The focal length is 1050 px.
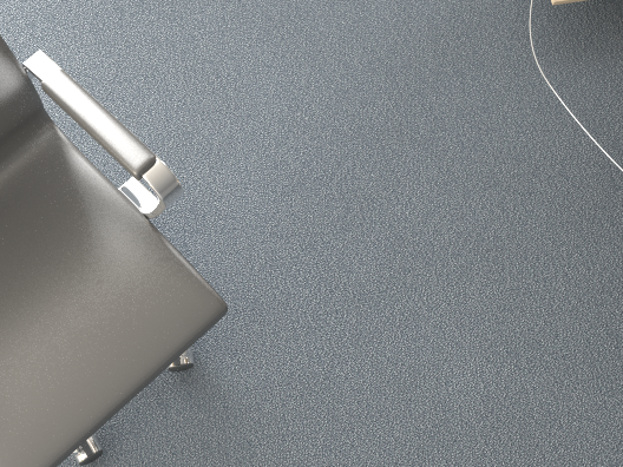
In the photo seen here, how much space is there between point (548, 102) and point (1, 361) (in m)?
1.43

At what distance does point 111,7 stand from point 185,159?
1.52 ft

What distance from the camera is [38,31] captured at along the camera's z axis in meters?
2.58

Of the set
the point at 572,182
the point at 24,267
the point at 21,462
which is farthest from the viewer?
the point at 572,182

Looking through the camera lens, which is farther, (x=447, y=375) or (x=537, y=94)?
(x=537, y=94)

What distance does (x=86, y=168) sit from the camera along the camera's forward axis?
1.92 m

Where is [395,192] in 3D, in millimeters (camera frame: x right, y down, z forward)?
(195, -95, 2441)

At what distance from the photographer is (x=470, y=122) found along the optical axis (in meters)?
2.50

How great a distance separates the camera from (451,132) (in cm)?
249

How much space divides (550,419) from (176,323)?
921 mm

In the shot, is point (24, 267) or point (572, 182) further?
point (572, 182)

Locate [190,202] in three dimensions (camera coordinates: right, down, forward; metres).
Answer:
(-0.28, -0.07, 2.44)

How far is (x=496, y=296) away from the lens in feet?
7.75

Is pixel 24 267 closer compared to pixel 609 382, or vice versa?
pixel 24 267

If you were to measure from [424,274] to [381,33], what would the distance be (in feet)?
2.04

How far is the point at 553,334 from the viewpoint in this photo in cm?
234

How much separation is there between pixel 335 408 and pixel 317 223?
1.40 ft

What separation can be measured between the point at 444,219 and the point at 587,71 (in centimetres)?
52

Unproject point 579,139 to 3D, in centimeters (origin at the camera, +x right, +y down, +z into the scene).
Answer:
(63, -22, 248)

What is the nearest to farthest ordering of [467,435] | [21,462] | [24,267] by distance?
[21,462], [24,267], [467,435]

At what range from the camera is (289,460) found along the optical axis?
2251mm

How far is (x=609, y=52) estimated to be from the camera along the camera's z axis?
2.55 metres

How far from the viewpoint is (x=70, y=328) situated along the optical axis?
178 cm
